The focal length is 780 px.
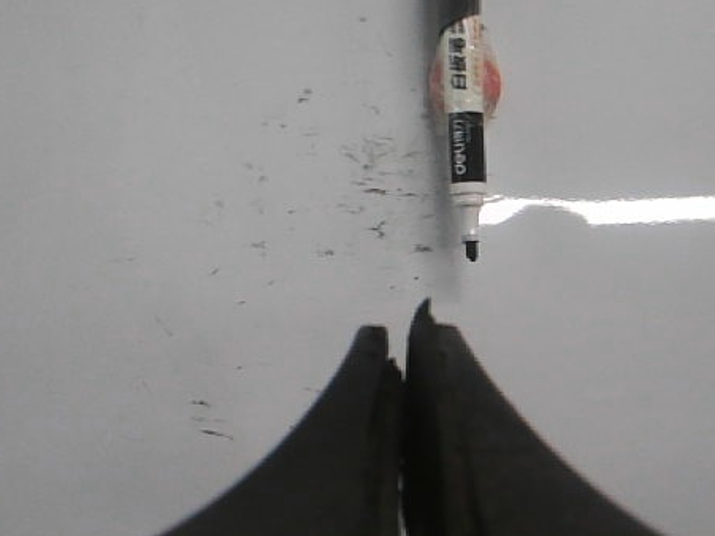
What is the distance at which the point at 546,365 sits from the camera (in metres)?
0.322

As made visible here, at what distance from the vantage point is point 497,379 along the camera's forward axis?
1.062ft

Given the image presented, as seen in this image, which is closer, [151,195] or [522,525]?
[522,525]

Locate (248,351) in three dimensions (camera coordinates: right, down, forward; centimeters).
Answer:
(-4.5, 3.4, 33.1)

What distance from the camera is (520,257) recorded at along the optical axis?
12.68 inches

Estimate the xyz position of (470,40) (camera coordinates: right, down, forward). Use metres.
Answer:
(0.044, -0.089, 0.297)

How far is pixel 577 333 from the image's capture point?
32.0 centimetres

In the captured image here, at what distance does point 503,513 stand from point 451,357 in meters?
0.039

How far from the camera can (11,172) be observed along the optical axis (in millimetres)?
337

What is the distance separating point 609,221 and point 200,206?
0.564 ft

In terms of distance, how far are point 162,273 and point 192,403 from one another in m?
0.055

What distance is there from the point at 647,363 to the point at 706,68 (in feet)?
0.414

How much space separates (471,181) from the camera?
0.975 ft

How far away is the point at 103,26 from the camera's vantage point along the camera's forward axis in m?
0.333

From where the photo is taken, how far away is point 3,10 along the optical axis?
13.22 inches

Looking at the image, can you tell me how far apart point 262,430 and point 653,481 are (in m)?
0.161

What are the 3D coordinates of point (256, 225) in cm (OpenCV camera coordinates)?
(-4.3, -1.8, 33.0)

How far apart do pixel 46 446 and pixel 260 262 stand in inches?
4.50

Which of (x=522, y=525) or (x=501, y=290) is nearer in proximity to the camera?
(x=522, y=525)

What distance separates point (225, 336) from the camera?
13.05 inches

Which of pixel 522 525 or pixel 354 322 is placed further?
pixel 354 322
